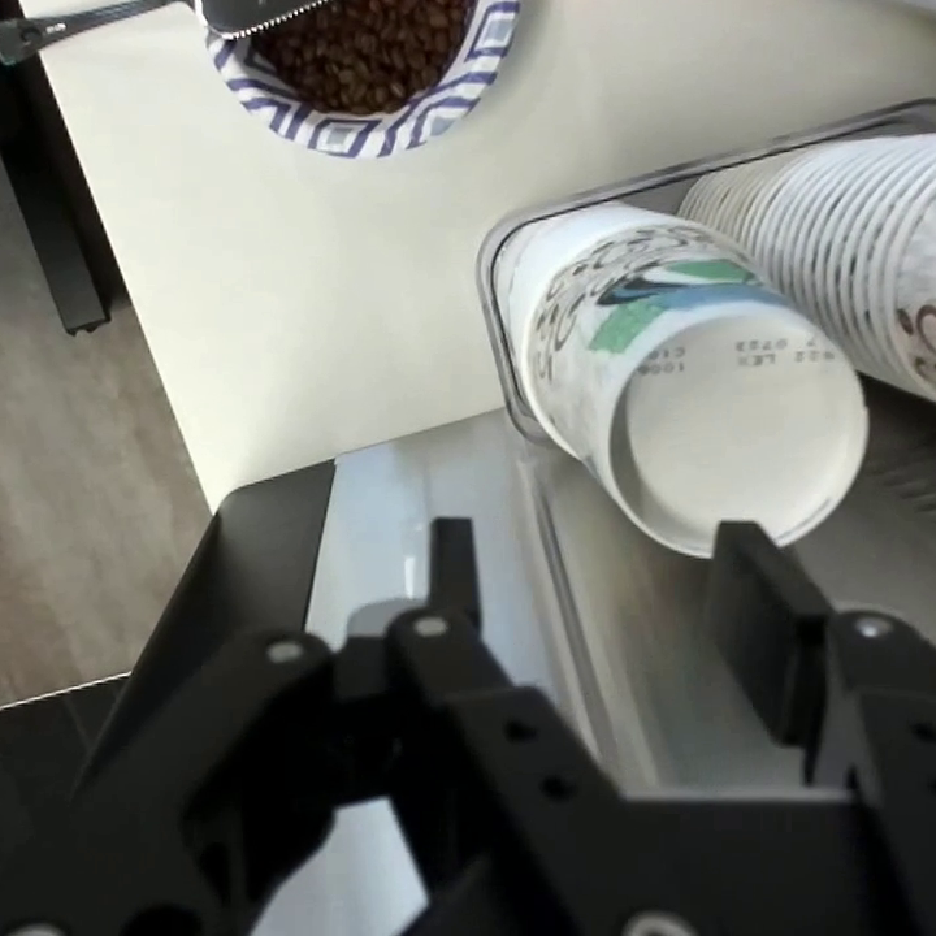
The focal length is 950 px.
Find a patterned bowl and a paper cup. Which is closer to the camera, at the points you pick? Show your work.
Patterned bowl: at (342, 134), depth ≈ 45.8 cm
Paper cup: at (689, 385), depth ≈ 24.6 cm
Depths: 24.6 < 45.8
Closer: paper cup
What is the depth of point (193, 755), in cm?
9.9
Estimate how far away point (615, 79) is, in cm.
48.5
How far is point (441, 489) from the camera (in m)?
0.45
